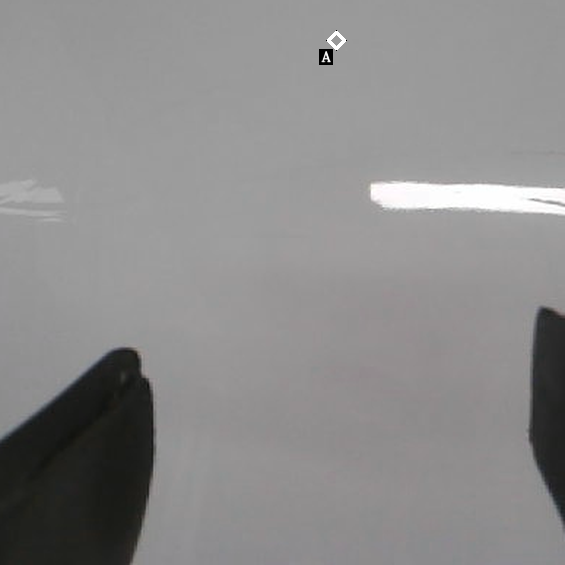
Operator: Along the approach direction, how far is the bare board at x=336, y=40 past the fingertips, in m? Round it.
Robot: ~0.32 m
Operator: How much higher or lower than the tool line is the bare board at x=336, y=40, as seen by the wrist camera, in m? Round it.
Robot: 0.01 m up
